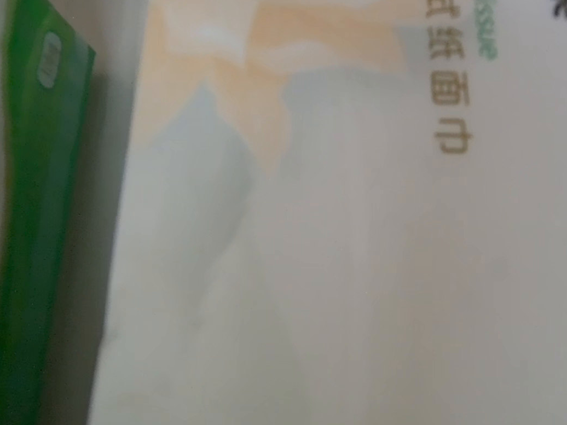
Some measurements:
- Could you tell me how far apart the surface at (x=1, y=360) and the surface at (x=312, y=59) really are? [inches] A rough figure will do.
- About 4 in.
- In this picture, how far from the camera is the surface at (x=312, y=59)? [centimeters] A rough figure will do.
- About 7 cm.
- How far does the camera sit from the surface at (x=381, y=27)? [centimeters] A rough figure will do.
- About 7 cm.
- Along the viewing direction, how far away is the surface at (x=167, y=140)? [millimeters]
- About 75 mm.
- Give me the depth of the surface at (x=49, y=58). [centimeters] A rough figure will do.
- About 12 cm.
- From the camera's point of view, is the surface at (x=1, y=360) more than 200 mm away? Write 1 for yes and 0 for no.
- 0
